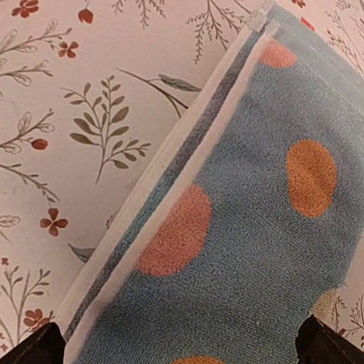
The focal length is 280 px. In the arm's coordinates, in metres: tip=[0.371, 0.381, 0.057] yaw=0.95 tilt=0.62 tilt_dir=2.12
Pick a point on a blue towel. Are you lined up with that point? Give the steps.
Blue towel: at (267, 223)
Where the gripper would land, going straight down: (164, 319)
Gap right in the image: about 0.053 m
Gap up in the image: about 0.043 m
Image right, in the arm's axes = (cos(yaw), sin(yaw)) = (cos(0.95), sin(0.95)) = (0.582, 0.813)
Image up, in the arm's axes = (-sin(yaw), cos(yaw)) = (-0.813, 0.582)
Move = gap right * image right + gap up * image up = 0.053 * (0.582, 0.813) + 0.043 * (-0.813, 0.582) = (-0.004, 0.068) m
Target = tip + move = (0.371, 0.381) + (-0.004, 0.068) = (0.367, 0.449) m
Distance to move = sqrt((-0.004)^2 + 0.068^2) = 0.068 m
Lined up (within 0.02 m)? 0.068 >= 0.02, so no
